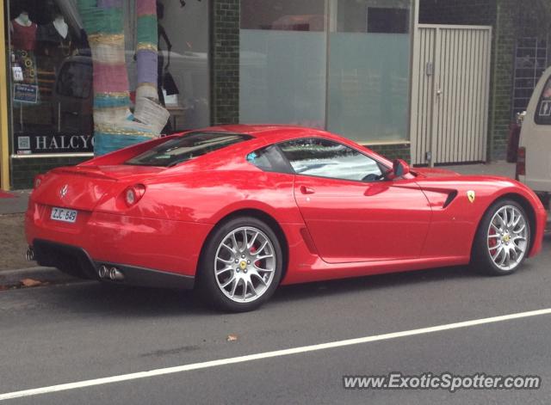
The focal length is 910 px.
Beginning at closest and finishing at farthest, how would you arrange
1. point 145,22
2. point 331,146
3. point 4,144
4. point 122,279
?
point 122,279 < point 331,146 < point 145,22 < point 4,144

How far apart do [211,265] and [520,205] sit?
3.43m

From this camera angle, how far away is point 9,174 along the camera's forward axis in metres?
12.3

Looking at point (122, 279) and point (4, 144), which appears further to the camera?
point (4, 144)

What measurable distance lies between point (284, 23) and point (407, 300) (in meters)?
7.56

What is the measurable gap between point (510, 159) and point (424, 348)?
6.21 m

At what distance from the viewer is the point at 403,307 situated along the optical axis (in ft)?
24.2

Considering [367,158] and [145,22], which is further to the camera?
[145,22]

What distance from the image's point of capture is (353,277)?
825cm

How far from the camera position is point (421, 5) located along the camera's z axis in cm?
1745

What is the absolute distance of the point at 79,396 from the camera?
515cm

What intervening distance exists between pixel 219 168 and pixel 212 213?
486mm

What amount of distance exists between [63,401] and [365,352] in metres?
2.03

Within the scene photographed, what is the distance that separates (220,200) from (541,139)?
16.8 ft

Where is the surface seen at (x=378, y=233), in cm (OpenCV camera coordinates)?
(87, 26, 774)

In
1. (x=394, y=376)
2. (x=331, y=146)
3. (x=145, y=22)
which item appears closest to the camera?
(x=394, y=376)

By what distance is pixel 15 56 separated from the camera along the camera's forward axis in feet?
40.1

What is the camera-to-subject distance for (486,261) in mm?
8461

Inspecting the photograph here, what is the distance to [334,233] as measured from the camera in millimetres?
7488

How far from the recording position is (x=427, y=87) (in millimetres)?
15898

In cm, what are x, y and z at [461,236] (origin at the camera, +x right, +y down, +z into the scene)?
(168, 31, 828)

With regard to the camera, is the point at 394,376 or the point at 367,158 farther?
the point at 367,158

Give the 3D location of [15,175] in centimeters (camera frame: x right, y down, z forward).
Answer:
(-350, -36, 1227)
